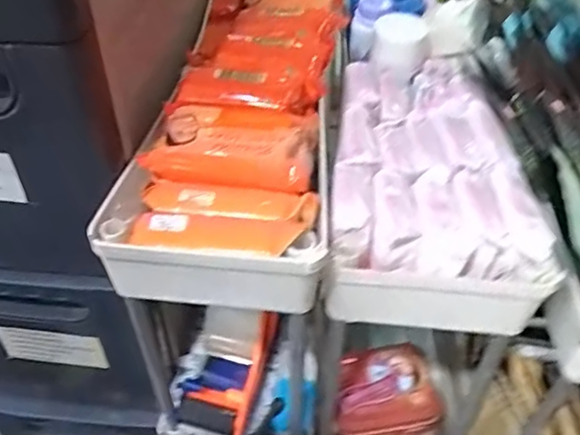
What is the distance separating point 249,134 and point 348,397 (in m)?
0.27

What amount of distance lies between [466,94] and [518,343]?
23.2 centimetres

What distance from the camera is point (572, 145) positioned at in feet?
1.22

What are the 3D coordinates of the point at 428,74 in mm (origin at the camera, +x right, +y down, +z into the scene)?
(122, -126, 491)

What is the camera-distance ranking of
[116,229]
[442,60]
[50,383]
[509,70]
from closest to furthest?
[116,229]
[509,70]
[442,60]
[50,383]

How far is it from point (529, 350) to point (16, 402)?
1.616ft

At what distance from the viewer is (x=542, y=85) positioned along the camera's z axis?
0.43 meters

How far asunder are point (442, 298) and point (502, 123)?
5.94 inches

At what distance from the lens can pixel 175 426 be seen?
0.48m

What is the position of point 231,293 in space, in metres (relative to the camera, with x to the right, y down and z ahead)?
(-0.036, 0.046, 0.335)

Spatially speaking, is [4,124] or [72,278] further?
[72,278]

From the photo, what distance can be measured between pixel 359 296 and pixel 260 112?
0.14 metres

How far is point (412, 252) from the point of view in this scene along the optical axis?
0.34 meters

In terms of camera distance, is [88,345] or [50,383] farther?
[50,383]

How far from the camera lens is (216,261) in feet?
1.01

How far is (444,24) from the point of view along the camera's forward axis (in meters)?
0.50

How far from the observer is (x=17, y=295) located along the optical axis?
42.2 centimetres

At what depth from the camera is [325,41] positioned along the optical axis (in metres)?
0.44

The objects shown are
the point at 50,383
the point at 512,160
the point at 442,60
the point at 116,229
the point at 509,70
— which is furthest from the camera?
the point at 50,383

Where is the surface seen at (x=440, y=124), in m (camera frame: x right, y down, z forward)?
(0.117, -0.073, 0.436)

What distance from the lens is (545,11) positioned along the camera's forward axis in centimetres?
47.9

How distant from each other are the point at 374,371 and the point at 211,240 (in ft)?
0.87

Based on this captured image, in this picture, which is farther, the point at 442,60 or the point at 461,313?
the point at 442,60
